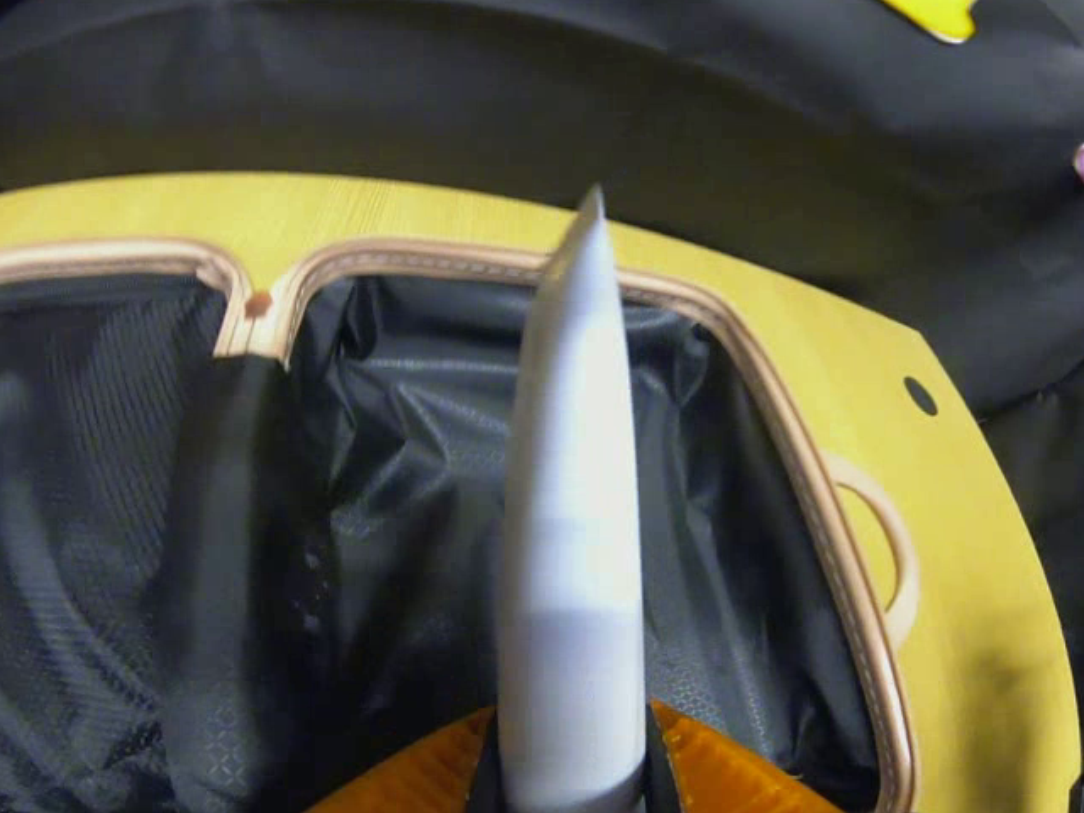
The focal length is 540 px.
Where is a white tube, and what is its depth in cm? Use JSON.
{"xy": [566, 581], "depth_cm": 10.7}
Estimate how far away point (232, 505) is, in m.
0.118
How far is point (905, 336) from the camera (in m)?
0.549
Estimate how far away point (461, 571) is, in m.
0.196
